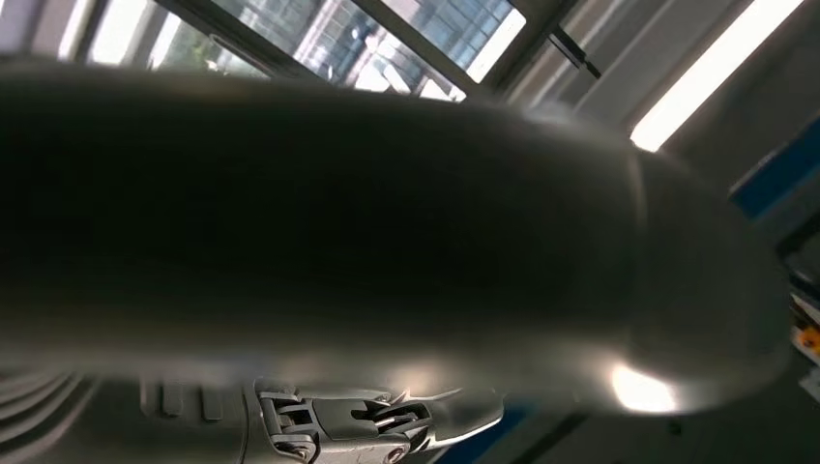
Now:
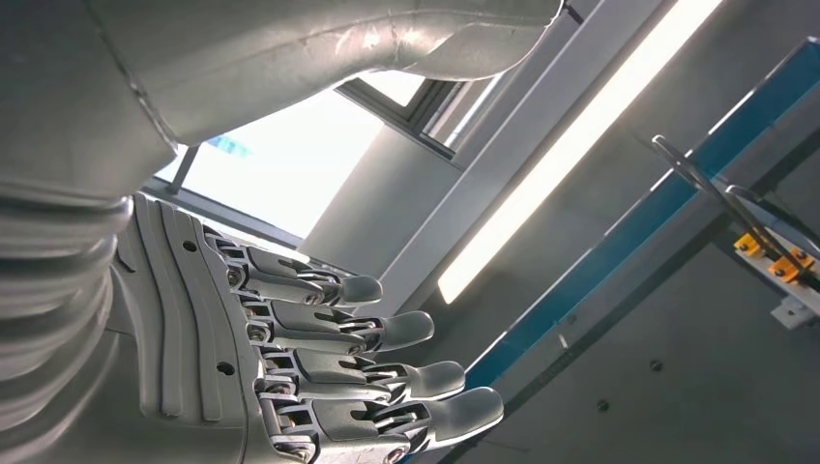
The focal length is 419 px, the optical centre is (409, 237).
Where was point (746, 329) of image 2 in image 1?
[772, 395]
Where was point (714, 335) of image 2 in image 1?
[737, 400]
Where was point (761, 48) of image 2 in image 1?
[779, 110]
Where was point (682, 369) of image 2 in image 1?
[703, 434]
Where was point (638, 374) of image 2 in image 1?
[656, 436]
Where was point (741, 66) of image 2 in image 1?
[759, 126]
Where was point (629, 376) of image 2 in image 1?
[646, 438]
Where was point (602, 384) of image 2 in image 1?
[617, 444]
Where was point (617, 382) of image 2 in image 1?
[633, 443]
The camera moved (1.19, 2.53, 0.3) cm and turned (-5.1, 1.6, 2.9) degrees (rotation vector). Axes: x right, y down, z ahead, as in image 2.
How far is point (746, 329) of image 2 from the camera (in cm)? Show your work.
In image 1: (772, 395)
Lens distortion: small
Without the rotation = (772, 395) rotated by (5.1, -1.6, -2.9) degrees = (749, 333)
Shift in y = 333 - 329 = 4 px, too small to triangulate
Depth by eye ≈ 182.3 cm
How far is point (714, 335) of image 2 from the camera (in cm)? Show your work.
In image 1: (737, 400)
Lens distortion: small
Without the rotation = (737, 400) rotated by (5.1, -1.6, -2.9) degrees = (716, 340)
Shift in y = 340 - 335 = 5 px, too small to triangulate
Depth by eye ≈ 190.2 cm
